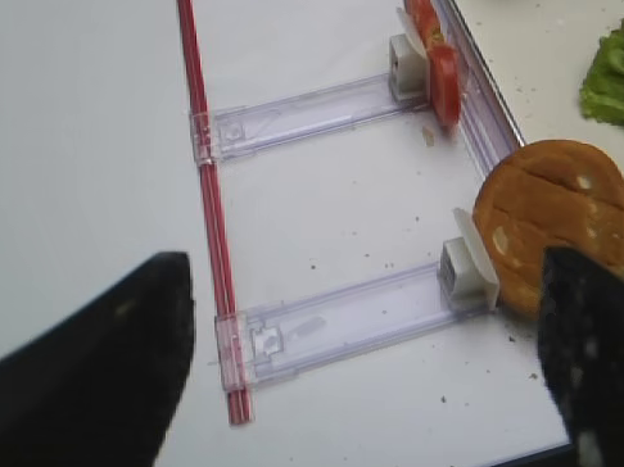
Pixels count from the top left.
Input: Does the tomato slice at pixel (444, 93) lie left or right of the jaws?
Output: right
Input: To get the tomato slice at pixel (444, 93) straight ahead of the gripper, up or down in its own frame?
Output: down
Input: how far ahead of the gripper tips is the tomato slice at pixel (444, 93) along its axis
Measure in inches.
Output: 9.3
